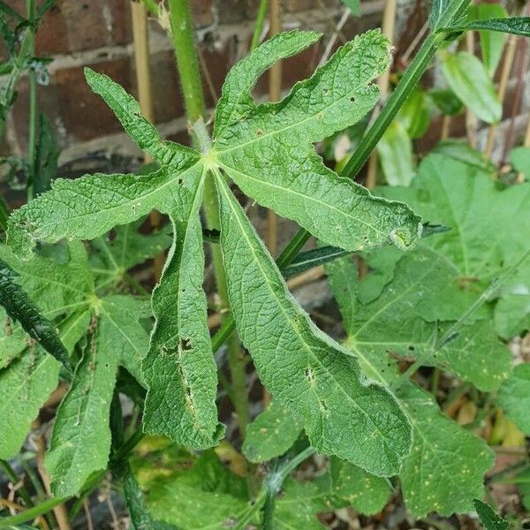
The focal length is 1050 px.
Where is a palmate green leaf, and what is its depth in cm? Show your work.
Pixel: (266, 186)
Endpoints: (149, 423), (315, 34)
Size in pixels = √((315 − 149)² + (423 − 34)²) = 423 px
True size ≈ 17.5 cm
Distance from the camera = focal length × true size ÷ size in pixels = 1050 × 17.5 ÷ 423 = 43.4 cm
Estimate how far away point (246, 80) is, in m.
0.436
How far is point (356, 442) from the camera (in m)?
0.439
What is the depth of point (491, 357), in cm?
58.8
